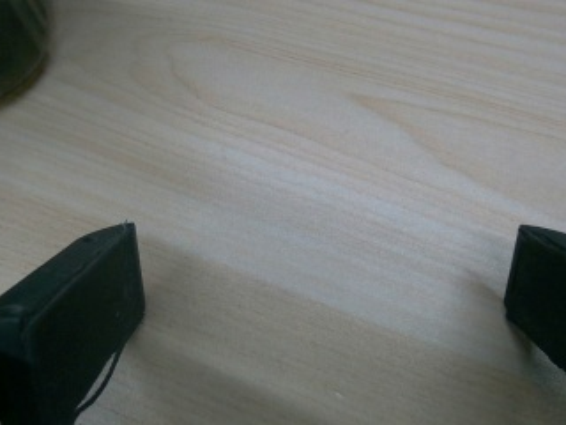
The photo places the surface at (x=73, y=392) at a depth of 6.2 cm.
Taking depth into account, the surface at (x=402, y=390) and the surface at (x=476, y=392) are 1.7 cm apart.
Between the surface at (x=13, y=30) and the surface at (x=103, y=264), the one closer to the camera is the surface at (x=103, y=264).
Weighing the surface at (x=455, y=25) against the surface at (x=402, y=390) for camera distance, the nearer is the surface at (x=402, y=390).
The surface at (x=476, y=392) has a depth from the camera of 8.8 cm.
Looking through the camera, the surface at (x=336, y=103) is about 12.9 cm away.
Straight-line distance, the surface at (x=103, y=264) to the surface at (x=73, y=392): 2.1 cm.
